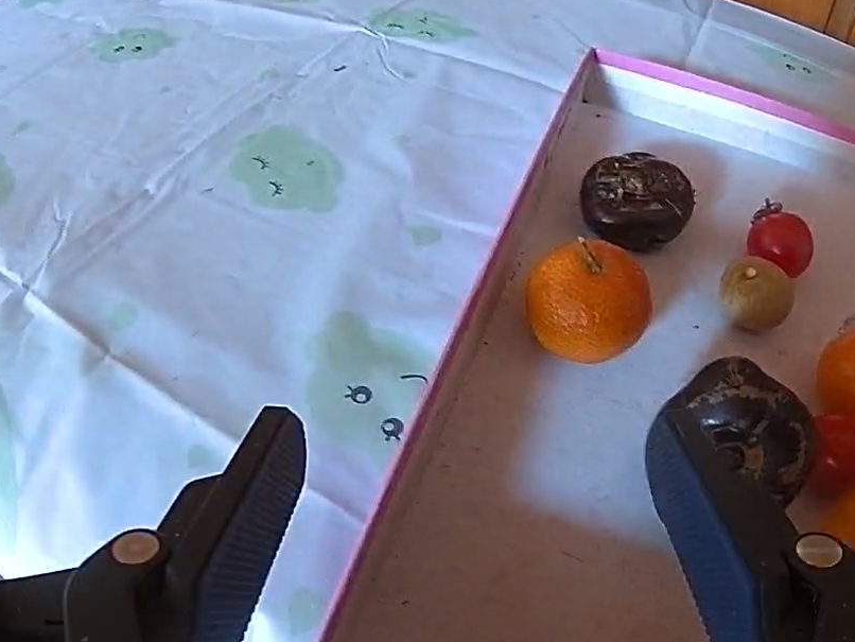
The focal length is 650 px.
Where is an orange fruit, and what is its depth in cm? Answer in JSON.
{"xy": [588, 292], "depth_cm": 18.9}
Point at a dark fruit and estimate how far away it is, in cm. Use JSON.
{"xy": [635, 201], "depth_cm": 24.0}
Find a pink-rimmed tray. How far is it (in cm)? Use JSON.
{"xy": [511, 612], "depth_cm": 15.0}
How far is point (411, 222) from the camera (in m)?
0.259
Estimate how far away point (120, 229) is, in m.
0.243
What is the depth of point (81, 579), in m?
0.063
